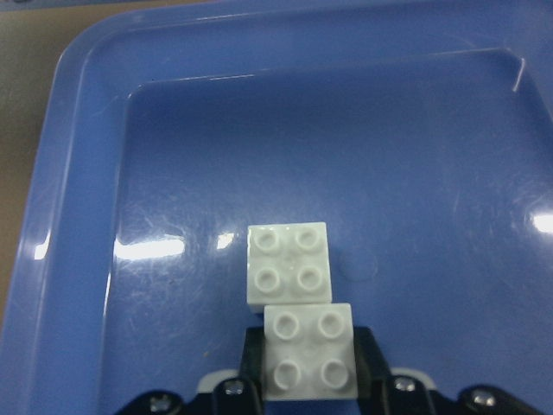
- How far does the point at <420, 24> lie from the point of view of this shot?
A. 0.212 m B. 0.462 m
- A. 0.212 m
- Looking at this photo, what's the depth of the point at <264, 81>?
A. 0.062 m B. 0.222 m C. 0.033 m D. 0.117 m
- B. 0.222 m
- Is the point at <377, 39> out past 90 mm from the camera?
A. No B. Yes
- B. Yes
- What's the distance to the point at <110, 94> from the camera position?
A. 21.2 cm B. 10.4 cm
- A. 21.2 cm
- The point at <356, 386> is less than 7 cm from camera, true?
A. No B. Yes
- A. No
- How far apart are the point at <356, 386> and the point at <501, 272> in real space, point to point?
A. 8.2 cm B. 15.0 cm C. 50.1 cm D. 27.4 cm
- A. 8.2 cm
